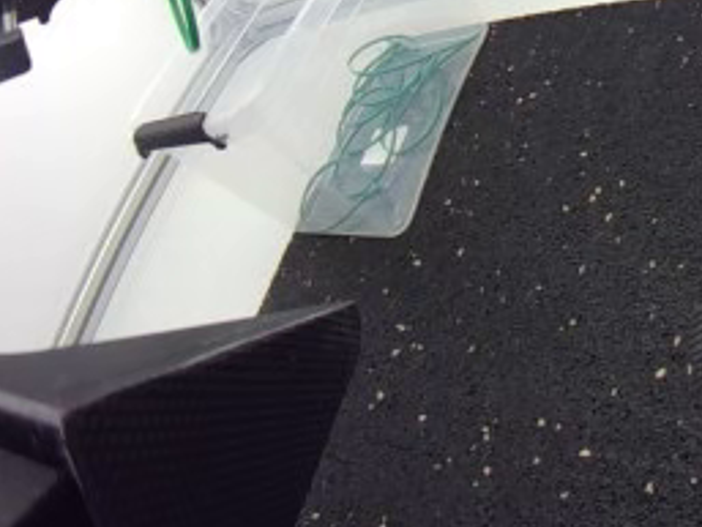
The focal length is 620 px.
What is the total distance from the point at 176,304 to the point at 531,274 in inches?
16.80

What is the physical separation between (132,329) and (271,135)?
0.440m

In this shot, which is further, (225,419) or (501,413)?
(501,413)

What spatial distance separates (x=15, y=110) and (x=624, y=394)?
2.522 ft

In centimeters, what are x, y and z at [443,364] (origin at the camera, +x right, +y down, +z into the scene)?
(5.7, 6.5, 39.3)

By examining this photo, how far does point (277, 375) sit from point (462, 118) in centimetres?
43.5

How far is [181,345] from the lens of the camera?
0.252 ft

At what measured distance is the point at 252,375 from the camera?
8.2 cm

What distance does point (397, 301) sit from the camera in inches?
17.48

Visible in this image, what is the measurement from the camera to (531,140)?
43.2cm

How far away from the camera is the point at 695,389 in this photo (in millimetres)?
279

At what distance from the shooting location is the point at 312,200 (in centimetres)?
47.3

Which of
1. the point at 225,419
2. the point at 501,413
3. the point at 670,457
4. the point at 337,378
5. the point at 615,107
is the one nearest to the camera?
the point at 225,419

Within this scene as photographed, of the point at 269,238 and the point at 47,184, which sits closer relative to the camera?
the point at 269,238

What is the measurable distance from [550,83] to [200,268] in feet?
1.368

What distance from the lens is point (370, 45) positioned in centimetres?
42.4

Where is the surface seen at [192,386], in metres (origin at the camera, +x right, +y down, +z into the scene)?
(-0.019, 0.015, 0.071)

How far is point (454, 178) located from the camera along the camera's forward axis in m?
0.464

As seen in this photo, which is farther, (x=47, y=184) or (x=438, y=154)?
(x=47, y=184)

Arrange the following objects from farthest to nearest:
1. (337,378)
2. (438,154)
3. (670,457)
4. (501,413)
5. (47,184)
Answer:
(47,184)
(438,154)
(501,413)
(670,457)
(337,378)

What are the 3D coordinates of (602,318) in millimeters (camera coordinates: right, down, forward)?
(141, 34, 333)

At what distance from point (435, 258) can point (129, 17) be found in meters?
0.630

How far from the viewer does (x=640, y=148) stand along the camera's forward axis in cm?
36.5
